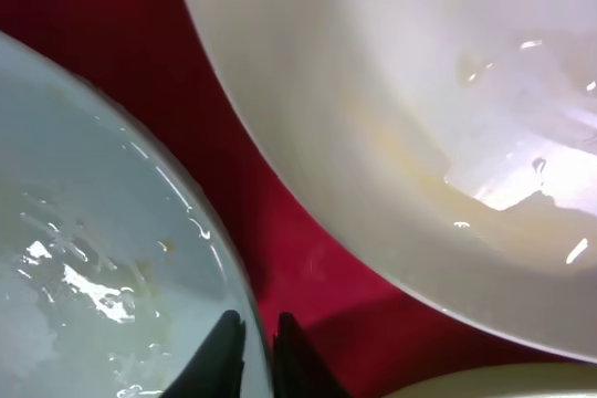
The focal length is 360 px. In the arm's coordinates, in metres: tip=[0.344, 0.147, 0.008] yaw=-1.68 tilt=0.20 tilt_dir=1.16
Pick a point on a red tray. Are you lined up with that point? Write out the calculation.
Red tray: pixel (314, 254)
Spot straight below the gripper: (261, 304)
Gap right in the image ≈ 0.014 m
Gap up in the image ≈ 0.017 m
Image right, in the arm's axes = (cos(yaw), sin(yaw)) = (cos(-1.68), sin(-1.68)) = (-0.109, -0.994)
Image up, in the arm's axes = (-sin(yaw), cos(yaw)) = (0.994, -0.109)
Move = gap right · image right + gap up · image up = 0.014 · (-0.109, -0.994) + 0.017 · (0.994, -0.109) = (0.015, -0.016) m
Target = tip + move = (0.344, 0.147) + (0.015, -0.016) = (0.359, 0.131) m
Length of the move = √(0.015² + (-0.016)²) = 0.022 m
Lined up (within 0.02 m)? 0.022 ≥ 0.02, so no
